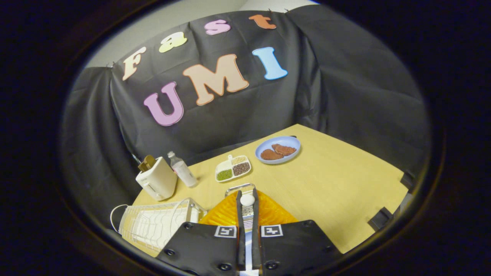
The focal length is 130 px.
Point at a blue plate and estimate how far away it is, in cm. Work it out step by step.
Position in the image: (287, 141)
Edge pixels: (256, 155), (300, 144)
Size in pixels = √((300 - 256)² + (155 - 144)²) = 45 px
True size ≈ 19.8 cm
Distance from the camera = focal length × true size / size in pixels = 130 × 19.8 / 45 = 57.2 cm
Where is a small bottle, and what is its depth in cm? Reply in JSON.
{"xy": [178, 165], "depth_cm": 45.9}
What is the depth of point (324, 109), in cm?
81.8
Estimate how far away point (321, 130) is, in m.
0.87
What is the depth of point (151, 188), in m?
0.41
